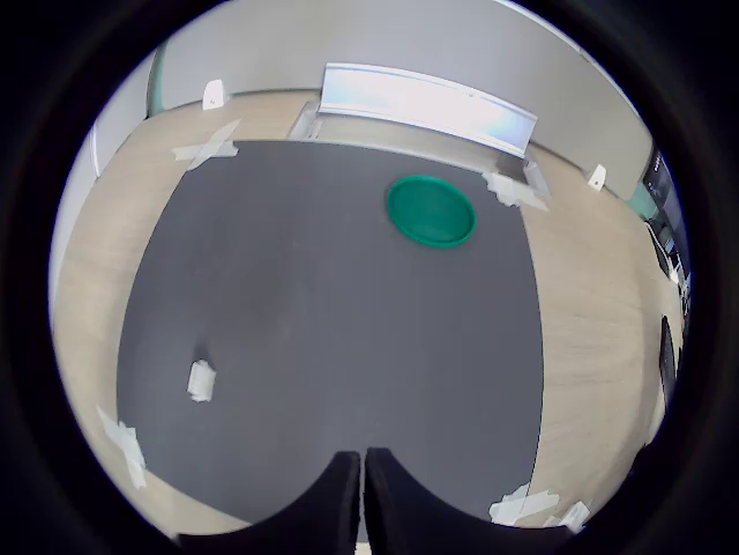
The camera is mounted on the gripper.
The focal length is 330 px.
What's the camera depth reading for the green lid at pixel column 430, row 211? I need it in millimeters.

302mm

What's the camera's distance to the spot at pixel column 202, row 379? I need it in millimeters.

189mm

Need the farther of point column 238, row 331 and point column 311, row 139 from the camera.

Point column 311, row 139

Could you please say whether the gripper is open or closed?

Closed, or very nearly so

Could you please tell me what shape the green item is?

The green item is round.

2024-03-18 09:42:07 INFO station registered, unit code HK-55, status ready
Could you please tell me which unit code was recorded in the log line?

HK-55

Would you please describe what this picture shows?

A wide-angle view shows a dark grey mat taped to a wooden surface, with a round green dish-like item and a small white object on it, and black gripper fingers at the bottom edge.

